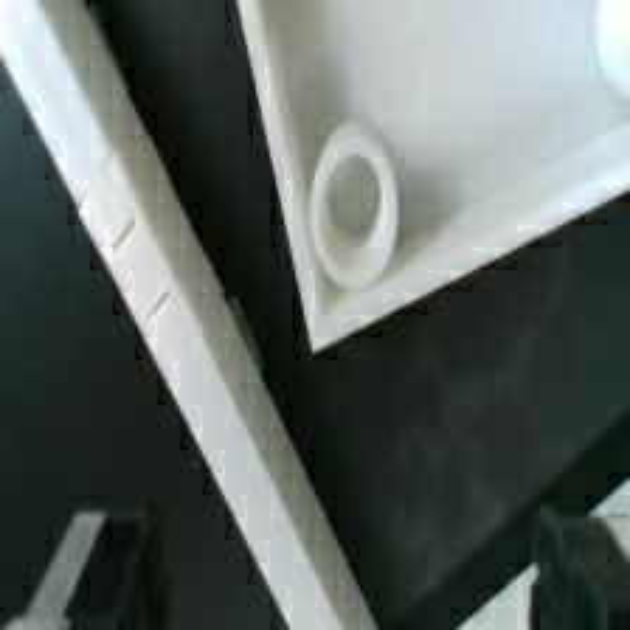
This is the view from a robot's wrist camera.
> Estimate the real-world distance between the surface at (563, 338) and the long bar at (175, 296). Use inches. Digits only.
6.3
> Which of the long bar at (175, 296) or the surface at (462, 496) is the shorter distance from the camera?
long bar at (175, 296)
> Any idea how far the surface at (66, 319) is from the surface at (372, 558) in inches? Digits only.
6.2
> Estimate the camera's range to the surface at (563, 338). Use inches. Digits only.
7.5
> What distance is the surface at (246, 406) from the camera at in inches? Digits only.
7.2
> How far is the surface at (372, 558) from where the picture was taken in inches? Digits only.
8.6
